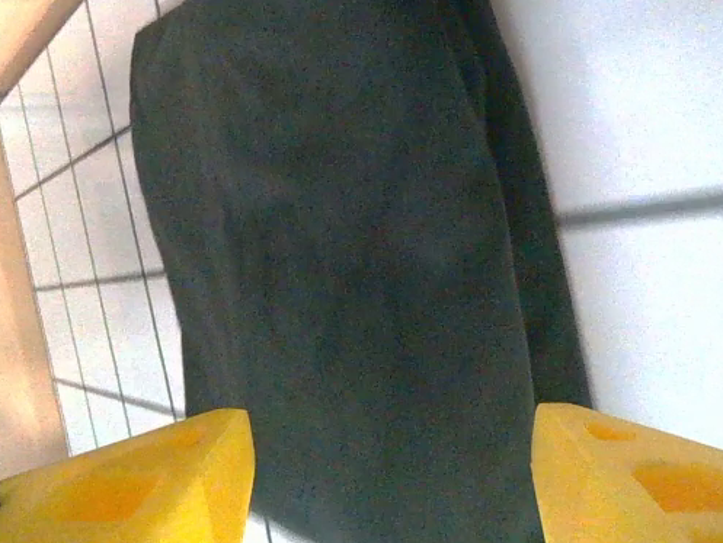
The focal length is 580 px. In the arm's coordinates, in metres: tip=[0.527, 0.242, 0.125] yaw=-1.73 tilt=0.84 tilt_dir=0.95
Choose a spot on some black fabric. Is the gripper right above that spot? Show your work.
Black fabric: pixel (336, 152)
Going straight down, the gripper lands at: (640, 309)
Offset right in the picture ≈ -0.077 m
Offset up in the picture ≈ 0.046 m
Picture right, in the arm's axes = (cos(yaw), sin(yaw)) = (cos(-1.73), sin(-1.73)) = (-0.159, -0.987)
Picture up, in the arm's axes = (-sin(yaw), cos(yaw)) = (0.987, -0.159)
Move = offset right * picture right + offset up * picture up = -0.077 * (-0.159, -0.987) + 0.046 * (0.987, -0.159) = (0.058, 0.069) m
New position = tip + move = (0.527, 0.242) + (0.058, 0.069) = (0.585, 0.311) m
Distance to move = sqrt(0.058^2 + 0.069^2) = 0.090 m
Lined up (within 0.02 m)? 0.090 >= 0.02, so no
